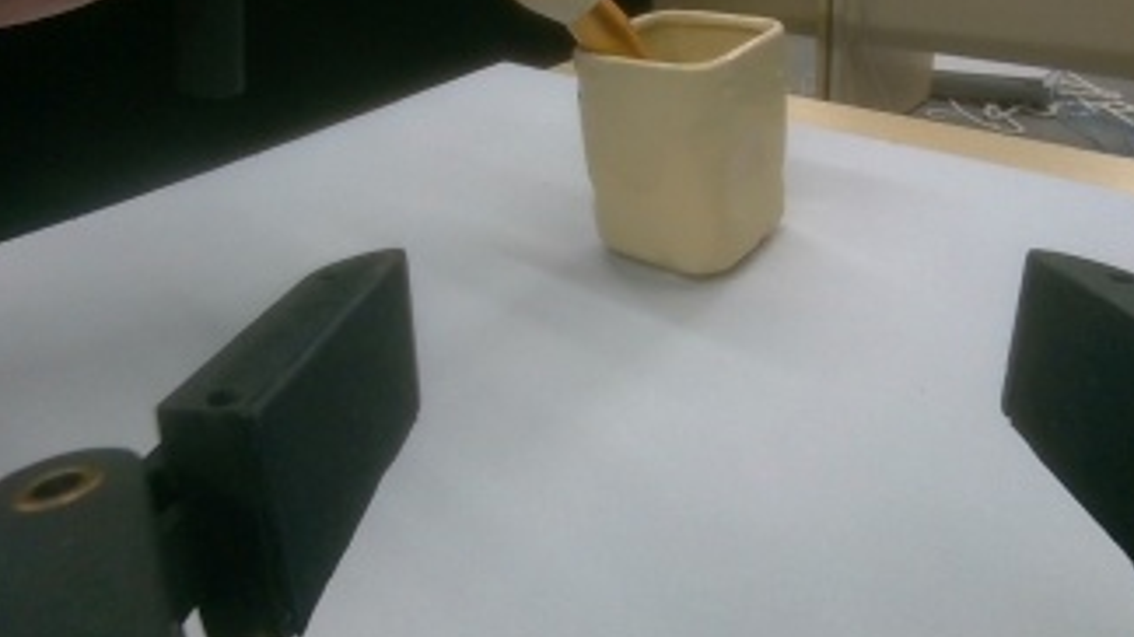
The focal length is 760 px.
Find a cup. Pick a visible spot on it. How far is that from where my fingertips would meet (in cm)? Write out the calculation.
Where the fingertips would meet: at (699, 297), depth ≈ 11.2 cm
Cup: at (687, 141), depth ≈ 32.9 cm
Forward = object depth − fingertip depth = 32.9 − 11.2 = 21.7 cm
Right of the fingertips ≈ 1.2 cm
Down from the fingertips ≈ -5.1 cm
Total distance = √(forward² + right² + down²) = √(21.7² + 1.2² + (-5.1)²) = 22.3 cm
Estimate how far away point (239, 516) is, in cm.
6.4
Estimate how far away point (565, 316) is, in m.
0.355
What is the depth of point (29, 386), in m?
0.344
